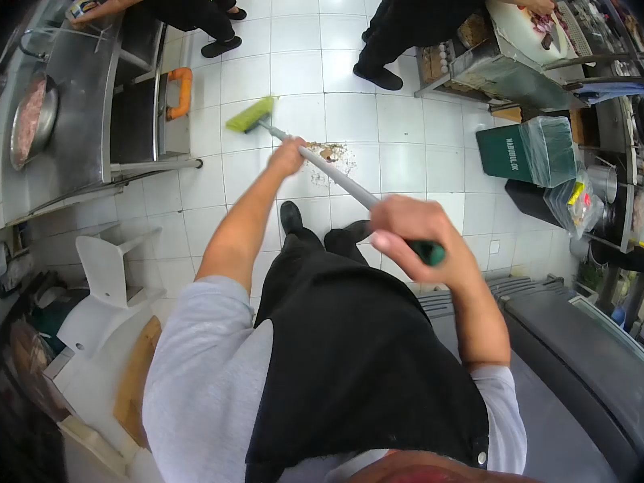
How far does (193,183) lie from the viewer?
131.4cm

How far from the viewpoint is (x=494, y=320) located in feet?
0.951

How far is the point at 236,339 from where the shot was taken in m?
0.226

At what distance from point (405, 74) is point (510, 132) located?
717 millimetres

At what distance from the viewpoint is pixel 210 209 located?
4.404ft

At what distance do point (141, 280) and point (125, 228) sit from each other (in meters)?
0.401

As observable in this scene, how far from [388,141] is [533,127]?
2.821 feet

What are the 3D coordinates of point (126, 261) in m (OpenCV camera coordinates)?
(-1.474, 0.150, 1.440)

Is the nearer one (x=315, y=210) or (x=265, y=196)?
(x=265, y=196)

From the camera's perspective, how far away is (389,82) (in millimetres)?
1208

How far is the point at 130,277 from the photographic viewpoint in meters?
1.460

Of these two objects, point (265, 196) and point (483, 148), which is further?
point (483, 148)

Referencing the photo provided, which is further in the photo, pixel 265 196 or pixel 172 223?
pixel 172 223

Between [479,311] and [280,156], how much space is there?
524mm

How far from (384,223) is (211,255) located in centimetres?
26.7

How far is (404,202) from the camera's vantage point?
263 mm

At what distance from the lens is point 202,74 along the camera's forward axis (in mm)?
1139

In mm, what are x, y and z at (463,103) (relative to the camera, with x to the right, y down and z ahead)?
(948, -938, 1288)

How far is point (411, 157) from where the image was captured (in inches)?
54.39

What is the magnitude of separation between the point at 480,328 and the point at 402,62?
155.5 cm

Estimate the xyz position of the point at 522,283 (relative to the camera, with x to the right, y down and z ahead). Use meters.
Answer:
(1.462, 0.308, 1.350)
